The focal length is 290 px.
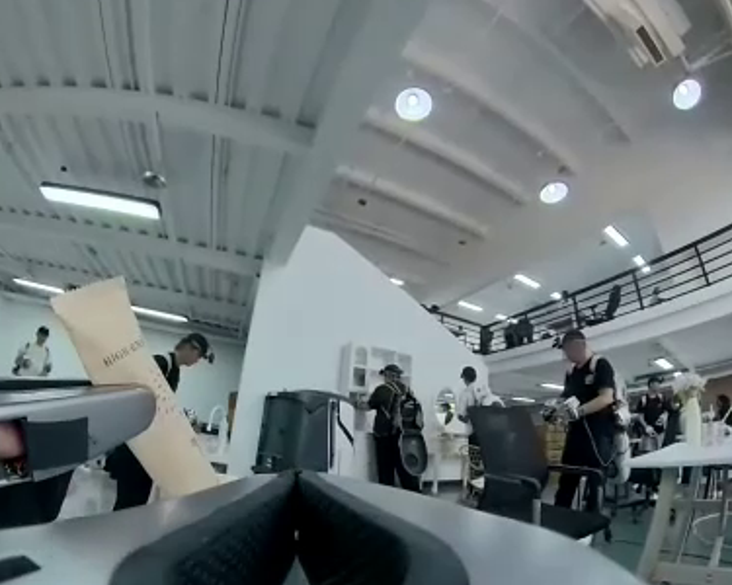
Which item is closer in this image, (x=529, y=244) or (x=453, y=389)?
(x=453, y=389)

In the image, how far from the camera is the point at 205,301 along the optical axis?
170.37 inches

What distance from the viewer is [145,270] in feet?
11.54

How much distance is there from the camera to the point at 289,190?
7.078 feet

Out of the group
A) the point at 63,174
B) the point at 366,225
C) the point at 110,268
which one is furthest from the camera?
the point at 366,225

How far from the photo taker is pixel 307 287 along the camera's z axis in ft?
11.64

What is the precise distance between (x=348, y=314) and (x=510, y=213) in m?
5.12

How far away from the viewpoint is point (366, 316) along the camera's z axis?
13.146 feet

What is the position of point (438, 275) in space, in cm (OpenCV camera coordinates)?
(199.4, -47.0, 829.0)

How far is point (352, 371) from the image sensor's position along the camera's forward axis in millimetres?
3528

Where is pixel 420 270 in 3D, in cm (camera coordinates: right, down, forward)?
(156.4, -64.9, 860.4)

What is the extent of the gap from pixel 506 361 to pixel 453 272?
278.6 cm

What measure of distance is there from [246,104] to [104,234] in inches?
100.25

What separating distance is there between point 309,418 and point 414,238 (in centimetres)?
612.8

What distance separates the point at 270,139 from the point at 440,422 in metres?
3.91

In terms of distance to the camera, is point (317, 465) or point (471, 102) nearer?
point (317, 465)

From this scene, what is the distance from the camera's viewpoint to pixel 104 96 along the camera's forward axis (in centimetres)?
127.1

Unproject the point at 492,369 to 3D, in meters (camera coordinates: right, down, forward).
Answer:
(2.761, 1.582, 6.139)

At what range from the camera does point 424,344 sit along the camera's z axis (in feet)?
14.36

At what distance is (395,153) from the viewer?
554.9 cm

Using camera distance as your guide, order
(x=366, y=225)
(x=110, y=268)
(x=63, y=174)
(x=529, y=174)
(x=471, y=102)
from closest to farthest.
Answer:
(x=63, y=174)
(x=110, y=268)
(x=471, y=102)
(x=529, y=174)
(x=366, y=225)

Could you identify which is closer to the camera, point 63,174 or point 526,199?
point 63,174

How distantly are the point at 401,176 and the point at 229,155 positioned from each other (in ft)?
15.12
